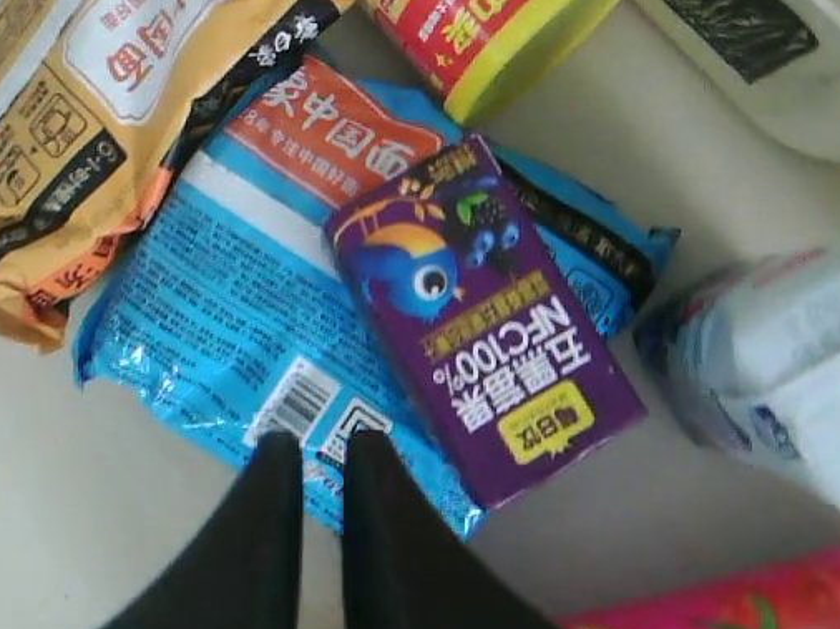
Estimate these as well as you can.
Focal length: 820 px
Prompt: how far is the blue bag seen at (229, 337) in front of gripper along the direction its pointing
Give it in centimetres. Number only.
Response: 12.5

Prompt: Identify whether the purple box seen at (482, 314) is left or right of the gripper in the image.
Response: right

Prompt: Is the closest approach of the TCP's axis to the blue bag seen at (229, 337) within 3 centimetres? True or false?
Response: False.

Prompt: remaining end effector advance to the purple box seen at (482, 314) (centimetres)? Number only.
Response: 9.5

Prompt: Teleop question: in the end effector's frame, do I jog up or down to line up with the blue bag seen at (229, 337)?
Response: down

